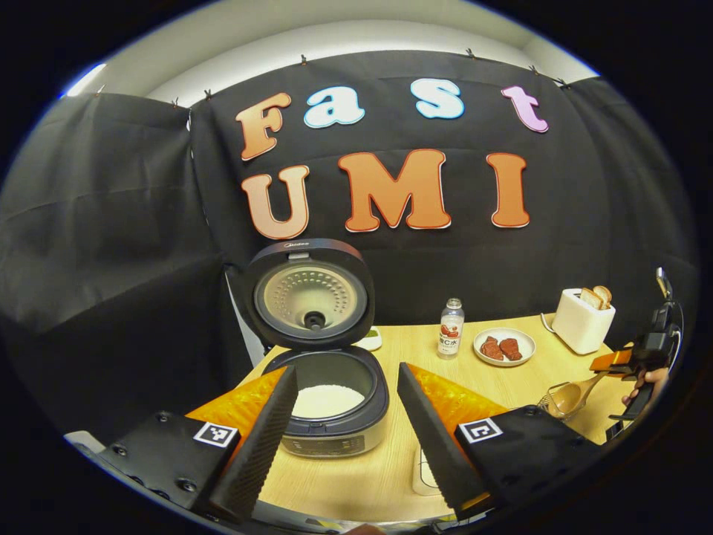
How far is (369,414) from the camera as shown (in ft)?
0.940

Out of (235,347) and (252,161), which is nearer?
(252,161)

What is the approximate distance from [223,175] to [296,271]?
2.944 ft

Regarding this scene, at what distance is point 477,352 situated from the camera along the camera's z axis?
58.0 centimetres

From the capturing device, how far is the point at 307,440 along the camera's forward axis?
246 mm

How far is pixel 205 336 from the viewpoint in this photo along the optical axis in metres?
0.882

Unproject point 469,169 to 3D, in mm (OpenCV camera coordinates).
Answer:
(370, -358, 643)

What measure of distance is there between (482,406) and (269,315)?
1.379 feet

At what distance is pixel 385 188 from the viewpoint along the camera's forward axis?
0.754 metres

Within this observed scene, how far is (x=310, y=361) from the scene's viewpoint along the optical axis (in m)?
0.457

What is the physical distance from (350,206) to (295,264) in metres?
0.513

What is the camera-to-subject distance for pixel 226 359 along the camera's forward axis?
102.6cm

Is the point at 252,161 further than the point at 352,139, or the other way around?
the point at 252,161

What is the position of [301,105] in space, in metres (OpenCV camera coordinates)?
(-0.205, -0.741, 0.727)

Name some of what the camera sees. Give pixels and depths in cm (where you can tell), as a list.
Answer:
- silver-and-black rice cooker (327, 401): 43.1 cm
- wire chopstick holder (552, 404)

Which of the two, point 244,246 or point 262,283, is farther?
point 244,246

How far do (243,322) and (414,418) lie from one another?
1.269 metres

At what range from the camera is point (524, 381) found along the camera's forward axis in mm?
440
